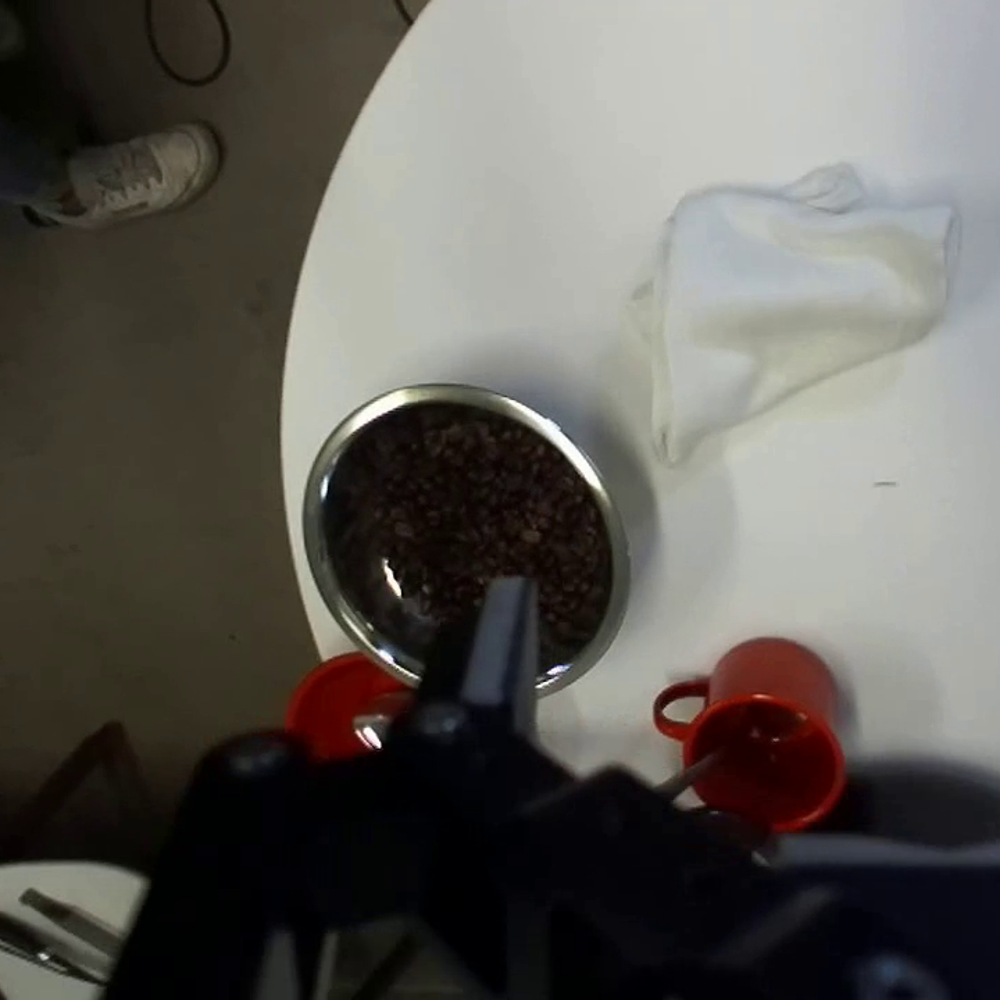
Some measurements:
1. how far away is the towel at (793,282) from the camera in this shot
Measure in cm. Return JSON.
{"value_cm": 53.8}
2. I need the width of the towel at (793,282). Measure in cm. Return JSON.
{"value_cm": 15.5}
